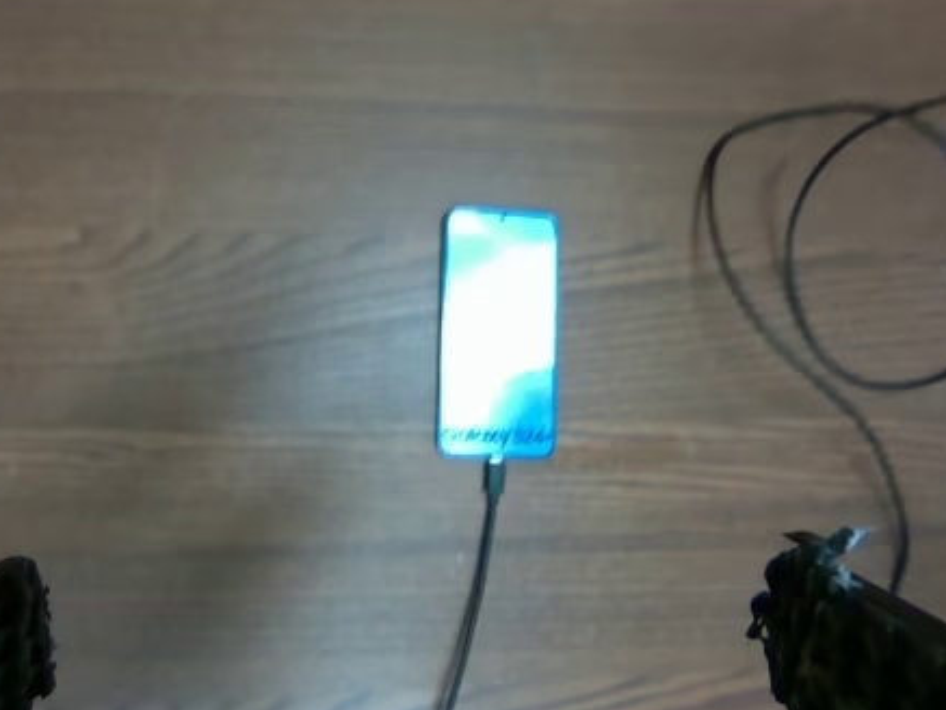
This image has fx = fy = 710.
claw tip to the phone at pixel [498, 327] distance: 36 cm.
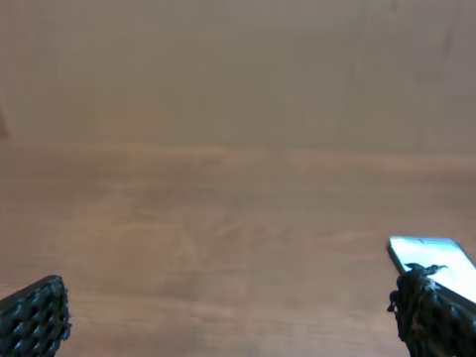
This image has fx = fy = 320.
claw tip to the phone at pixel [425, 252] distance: 34 cm.
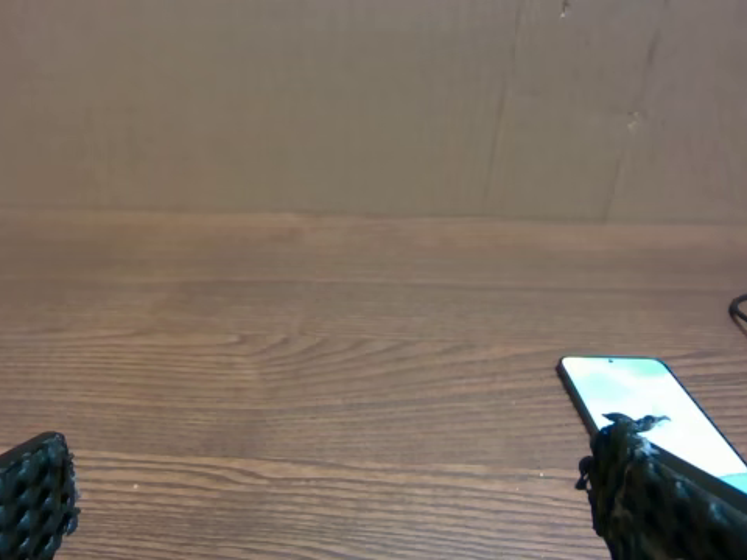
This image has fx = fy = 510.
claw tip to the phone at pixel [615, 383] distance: 33 cm.
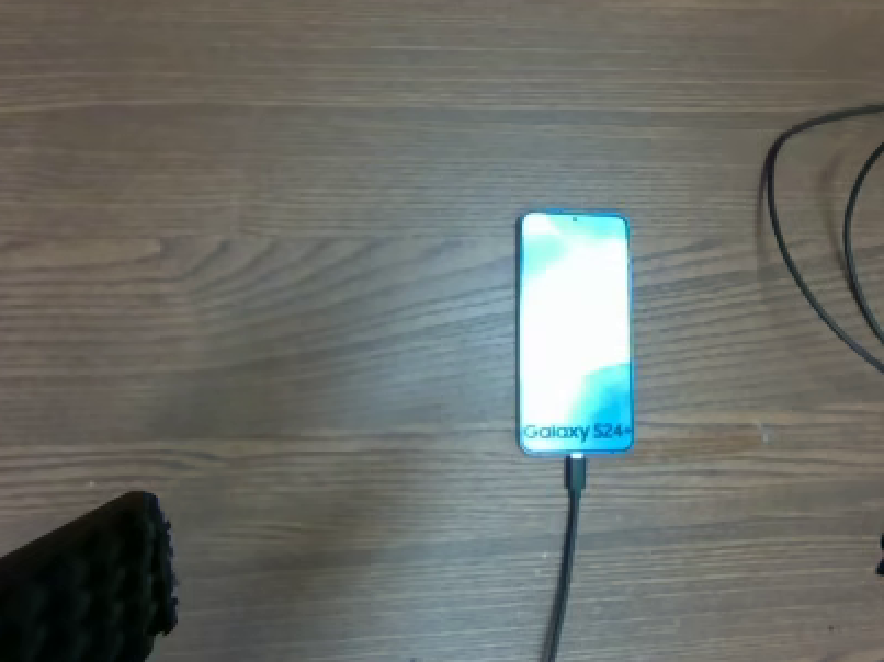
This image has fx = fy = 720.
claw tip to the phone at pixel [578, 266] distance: 39 cm.
